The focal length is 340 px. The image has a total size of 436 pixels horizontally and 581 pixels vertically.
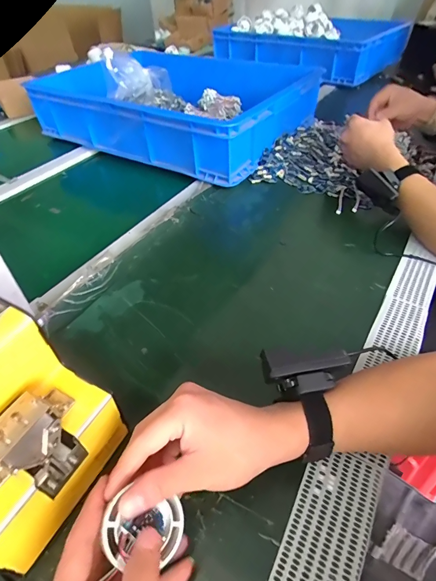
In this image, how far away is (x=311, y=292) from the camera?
467 mm

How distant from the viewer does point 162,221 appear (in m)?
0.56

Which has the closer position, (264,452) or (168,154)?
(264,452)

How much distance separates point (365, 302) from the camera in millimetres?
458

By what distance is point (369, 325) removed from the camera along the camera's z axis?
434 millimetres

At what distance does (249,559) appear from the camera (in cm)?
26.1

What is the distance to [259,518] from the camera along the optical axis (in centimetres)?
27.8

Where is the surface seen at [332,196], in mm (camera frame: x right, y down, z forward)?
(216, -177, 641)

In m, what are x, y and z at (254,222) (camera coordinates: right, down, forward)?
(0.061, -0.115, 0.576)

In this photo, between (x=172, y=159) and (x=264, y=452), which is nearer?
(x=264, y=452)

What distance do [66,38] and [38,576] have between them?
2.49 metres

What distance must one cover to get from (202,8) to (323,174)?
135.6 cm

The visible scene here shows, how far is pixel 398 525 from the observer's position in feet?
1.38

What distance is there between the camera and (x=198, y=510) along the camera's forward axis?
0.936 ft

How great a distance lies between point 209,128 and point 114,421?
48.9 centimetres

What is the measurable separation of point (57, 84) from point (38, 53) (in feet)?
5.53

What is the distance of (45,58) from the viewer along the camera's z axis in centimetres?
205.0

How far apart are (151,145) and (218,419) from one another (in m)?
0.60

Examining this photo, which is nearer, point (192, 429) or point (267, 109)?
point (192, 429)

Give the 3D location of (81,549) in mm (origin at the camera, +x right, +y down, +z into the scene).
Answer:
(-86, 164, 216)

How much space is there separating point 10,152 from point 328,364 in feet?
3.33

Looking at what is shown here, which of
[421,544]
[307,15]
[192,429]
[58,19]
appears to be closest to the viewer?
[192,429]

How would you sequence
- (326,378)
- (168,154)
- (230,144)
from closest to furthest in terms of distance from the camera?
(326,378), (230,144), (168,154)
